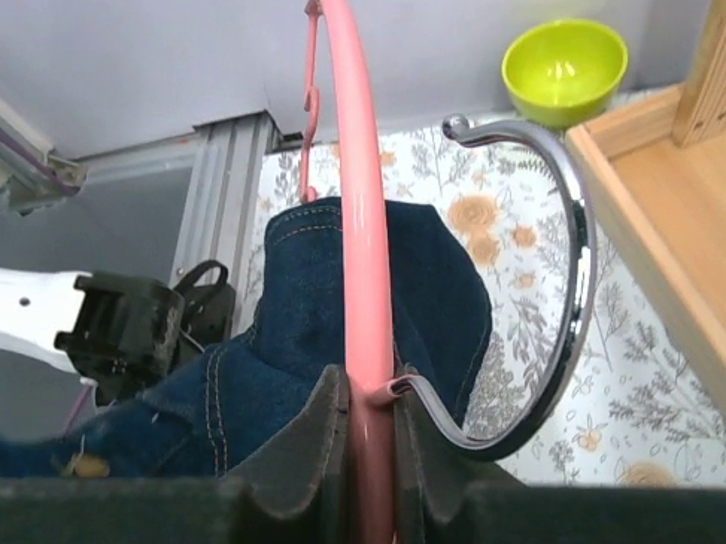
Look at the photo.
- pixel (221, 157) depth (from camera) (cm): 69.2
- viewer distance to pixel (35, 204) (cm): 74.2
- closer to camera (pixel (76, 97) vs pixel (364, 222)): pixel (364, 222)
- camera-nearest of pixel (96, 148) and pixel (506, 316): pixel (506, 316)
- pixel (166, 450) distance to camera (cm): 22.6
